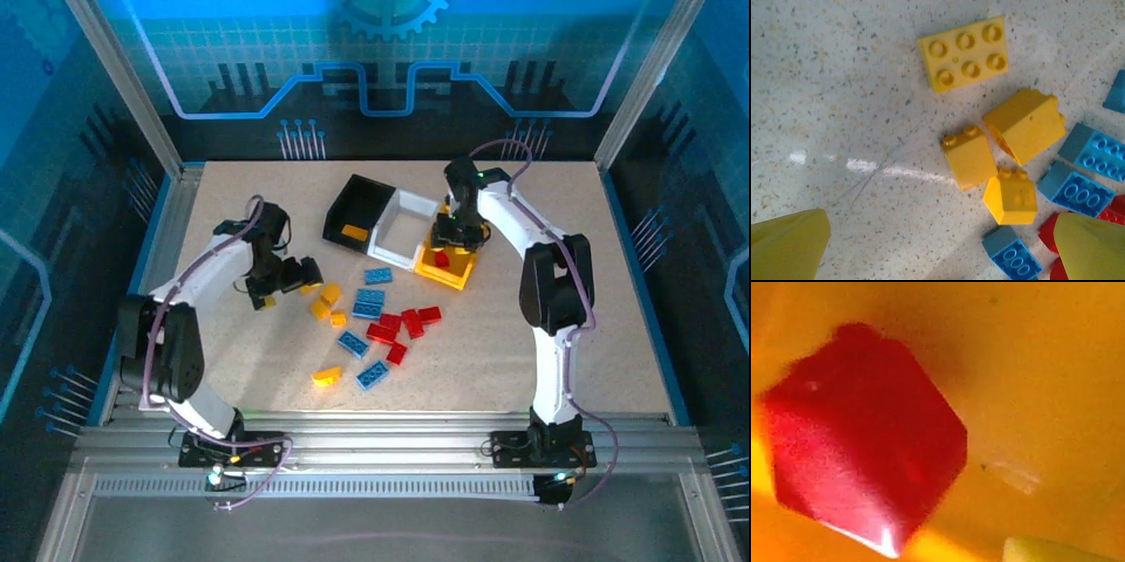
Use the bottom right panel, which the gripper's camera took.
[request] Looking at the picture, what's the actual width of the small red plastic brick located at column 865, row 440 (inches)?
[reply] 1.6
